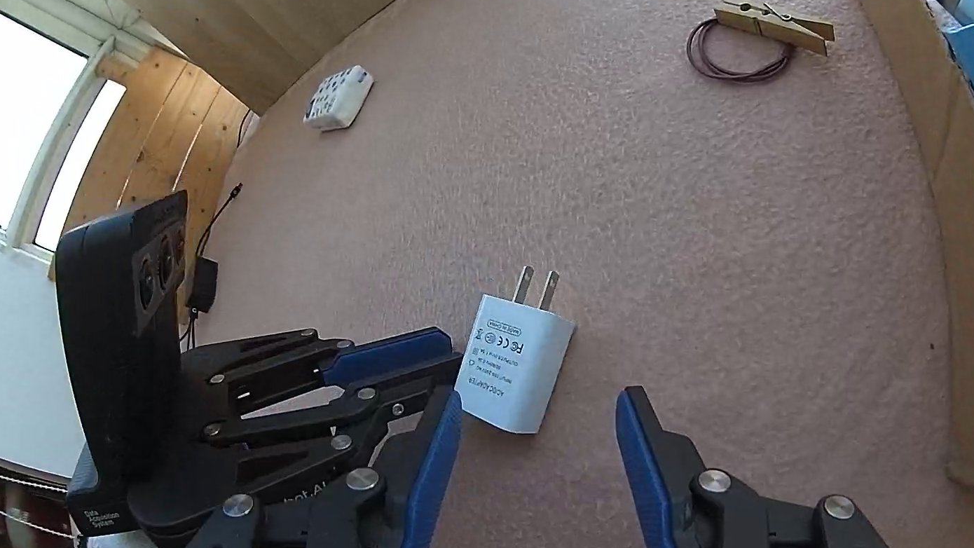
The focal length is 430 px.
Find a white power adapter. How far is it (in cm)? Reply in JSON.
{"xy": [517, 345], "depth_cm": 15.6}
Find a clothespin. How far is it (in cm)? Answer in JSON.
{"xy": [762, 19], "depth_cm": 14.7}
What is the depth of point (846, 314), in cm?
11.8
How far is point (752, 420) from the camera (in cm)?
12.6
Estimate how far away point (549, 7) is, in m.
0.245
